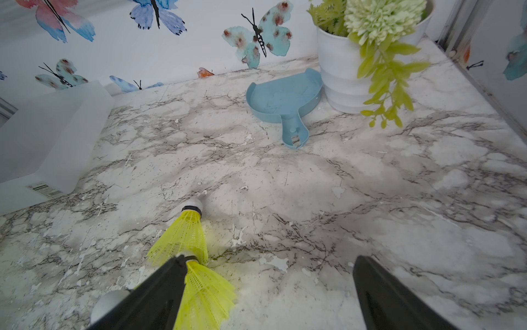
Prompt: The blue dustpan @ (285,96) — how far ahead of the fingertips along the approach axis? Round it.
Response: Estimated 29 centimetres.

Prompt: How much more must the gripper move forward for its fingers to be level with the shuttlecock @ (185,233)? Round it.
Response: Estimated 8 centimetres.

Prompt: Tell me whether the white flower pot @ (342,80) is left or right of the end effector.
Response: I'd say right.

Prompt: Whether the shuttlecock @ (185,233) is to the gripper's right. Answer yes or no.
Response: no

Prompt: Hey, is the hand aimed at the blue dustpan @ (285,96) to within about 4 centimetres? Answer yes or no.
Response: no

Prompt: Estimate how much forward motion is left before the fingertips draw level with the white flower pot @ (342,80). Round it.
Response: 20 centimetres more.

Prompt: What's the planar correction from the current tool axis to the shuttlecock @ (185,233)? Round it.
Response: Move 9 centimetres left and 6 centimetres down.

